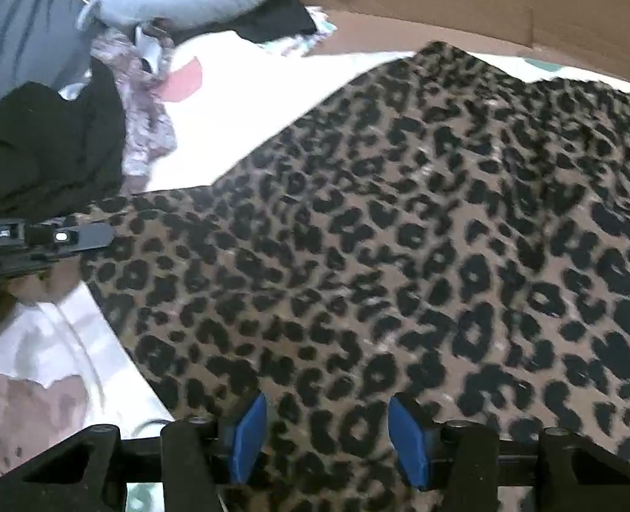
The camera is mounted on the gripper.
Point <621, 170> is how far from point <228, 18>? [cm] 45.5
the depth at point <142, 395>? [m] 0.288
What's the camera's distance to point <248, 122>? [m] 0.388
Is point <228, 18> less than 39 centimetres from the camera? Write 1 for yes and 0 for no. 0
